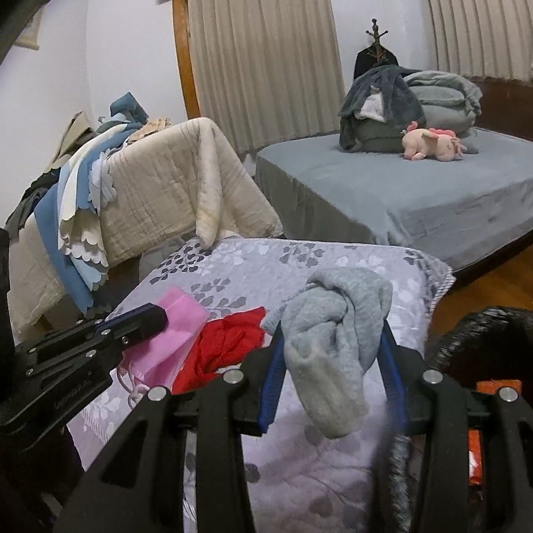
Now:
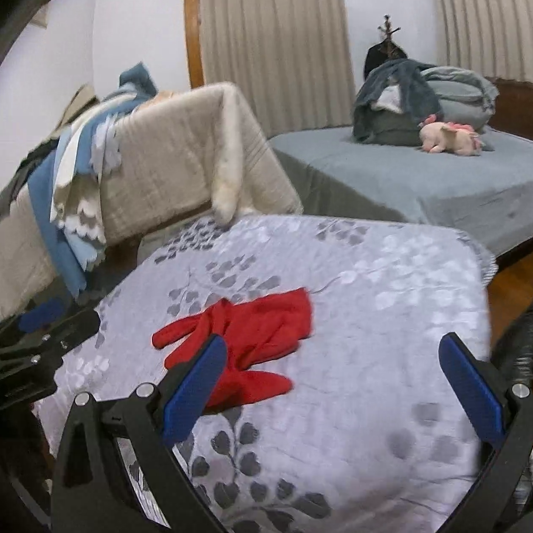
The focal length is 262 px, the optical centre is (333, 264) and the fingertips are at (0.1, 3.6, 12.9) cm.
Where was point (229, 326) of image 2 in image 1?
[202, 339]
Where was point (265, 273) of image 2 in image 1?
[235, 294]
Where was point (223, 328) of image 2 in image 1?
[198, 341]
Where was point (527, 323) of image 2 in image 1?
[440, 344]
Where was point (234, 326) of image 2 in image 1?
[205, 339]
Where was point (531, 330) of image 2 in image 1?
[442, 350]
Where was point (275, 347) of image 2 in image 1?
[234, 355]
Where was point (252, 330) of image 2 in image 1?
[218, 342]
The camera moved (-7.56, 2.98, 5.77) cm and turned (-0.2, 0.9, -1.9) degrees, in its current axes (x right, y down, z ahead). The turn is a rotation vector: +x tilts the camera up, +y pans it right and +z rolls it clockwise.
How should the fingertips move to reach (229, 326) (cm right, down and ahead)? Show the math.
Match in image 1: (202, 339)
Lens distortion: too large to triangulate
Depth ≈ 24.2 cm
Right of the camera ≈ -10.4 cm
Down from the camera ≈ 6.2 cm
From the fingertips = (right, down, depth) - fingertips = (-10.4, 6.2, 24.2) - (0.1, 3.6, 12.9) = (-10.5, 2.6, 11.3) cm
Is that point where the fingertips would close? no
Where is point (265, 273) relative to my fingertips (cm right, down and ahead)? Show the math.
Match in image 1: (235, 294)
Lens distortion: too large to triangulate
Depth ≈ 35.0 cm
Right of the camera ≈ -9.3 cm
Down from the camera ≈ 1.2 cm
From the fingertips = (right, down, depth) - fingertips = (-9.3, 1.2, 35.0) - (0.1, 3.6, 12.9) = (-9.4, -2.4, 22.1) cm
Is that point where the fingertips would close? no
